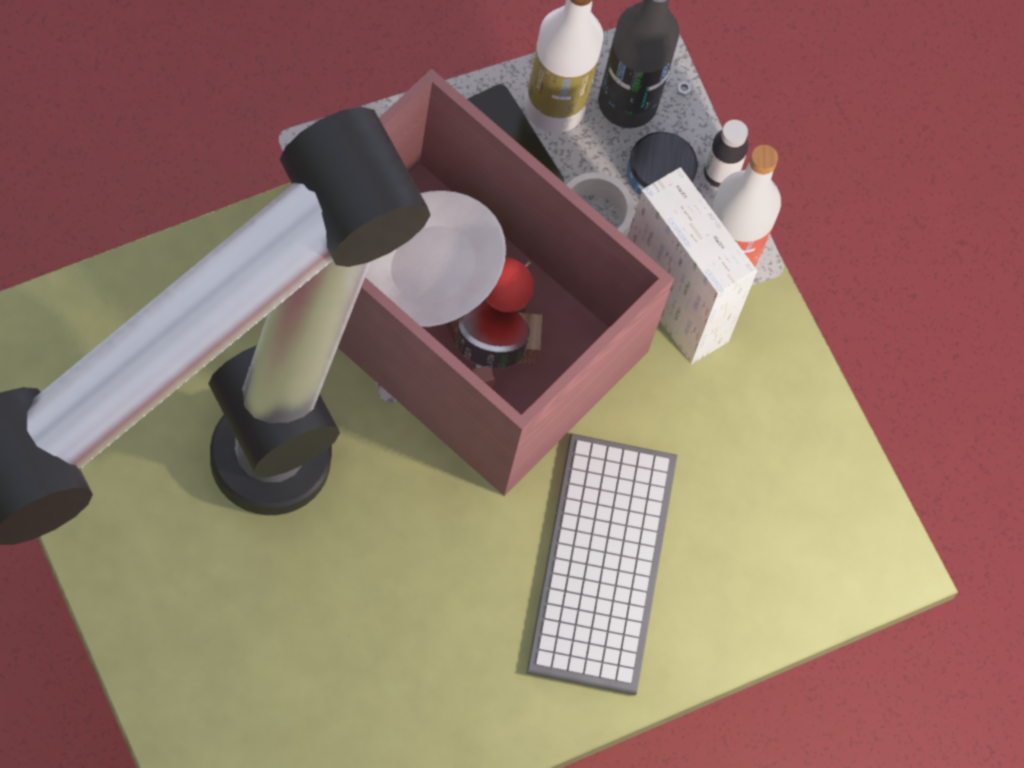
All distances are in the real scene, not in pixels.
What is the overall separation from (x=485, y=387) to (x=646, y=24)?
50.1cm

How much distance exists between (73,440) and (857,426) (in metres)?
1.119

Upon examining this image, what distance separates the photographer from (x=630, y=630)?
3.769m

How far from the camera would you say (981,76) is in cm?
486.1

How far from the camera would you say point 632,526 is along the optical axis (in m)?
3.820

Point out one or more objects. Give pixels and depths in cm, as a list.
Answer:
- keyboard [602,564]: 379.9 cm
- box [692,263]: 374.4 cm

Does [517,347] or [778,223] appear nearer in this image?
[517,347]

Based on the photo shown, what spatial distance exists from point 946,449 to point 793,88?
0.602m

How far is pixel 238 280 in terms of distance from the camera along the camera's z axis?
3171 millimetres

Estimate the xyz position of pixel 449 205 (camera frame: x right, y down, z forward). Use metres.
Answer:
(-0.074, -0.212, 3.848)

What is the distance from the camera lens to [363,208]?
3147 mm

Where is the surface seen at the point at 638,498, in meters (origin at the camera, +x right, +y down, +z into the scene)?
(0.149, 0.135, 3.831)

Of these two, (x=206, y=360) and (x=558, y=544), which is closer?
(x=206, y=360)

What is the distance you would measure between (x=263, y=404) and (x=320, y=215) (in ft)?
1.511

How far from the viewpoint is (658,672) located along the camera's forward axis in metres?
3.771

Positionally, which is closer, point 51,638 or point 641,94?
point 641,94

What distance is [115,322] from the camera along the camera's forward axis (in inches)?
152.36

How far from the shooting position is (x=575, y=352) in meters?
3.908
